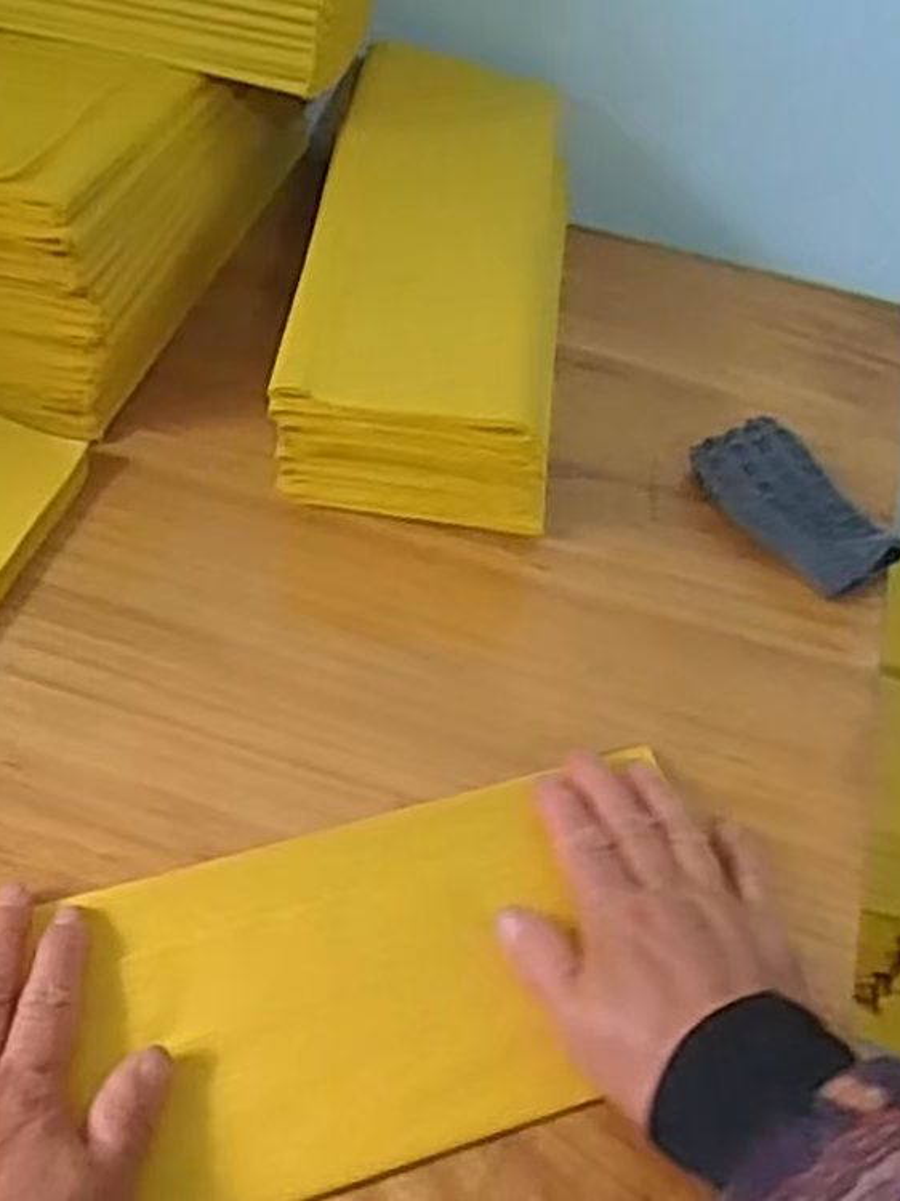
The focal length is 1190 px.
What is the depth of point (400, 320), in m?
0.608
